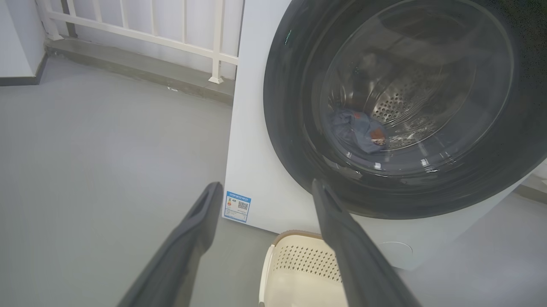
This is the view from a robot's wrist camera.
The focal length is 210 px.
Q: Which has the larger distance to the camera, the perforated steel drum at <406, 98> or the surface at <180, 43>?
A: the surface at <180, 43>
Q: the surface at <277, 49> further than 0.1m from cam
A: yep
